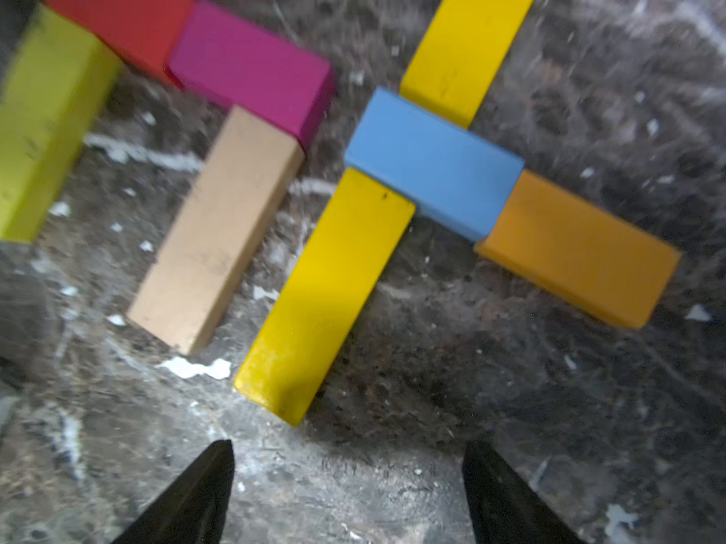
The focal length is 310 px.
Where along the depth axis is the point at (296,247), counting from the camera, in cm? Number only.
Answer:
12.9
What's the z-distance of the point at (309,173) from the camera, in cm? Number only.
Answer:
13.0
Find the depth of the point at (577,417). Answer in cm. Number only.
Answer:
12.5
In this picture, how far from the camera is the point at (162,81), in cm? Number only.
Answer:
12.9
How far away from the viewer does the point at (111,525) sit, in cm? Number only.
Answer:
12.7
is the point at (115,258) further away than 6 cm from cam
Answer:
Yes.
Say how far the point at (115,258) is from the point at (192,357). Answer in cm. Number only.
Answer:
5.4
